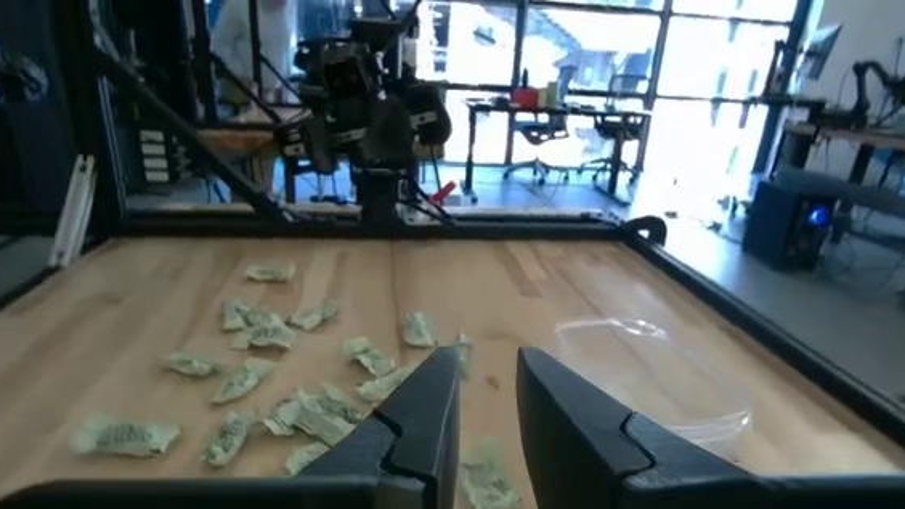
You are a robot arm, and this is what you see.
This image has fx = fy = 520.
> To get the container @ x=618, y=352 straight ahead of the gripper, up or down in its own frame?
down
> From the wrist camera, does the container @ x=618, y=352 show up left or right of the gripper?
right
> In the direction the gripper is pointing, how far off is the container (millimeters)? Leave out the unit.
330
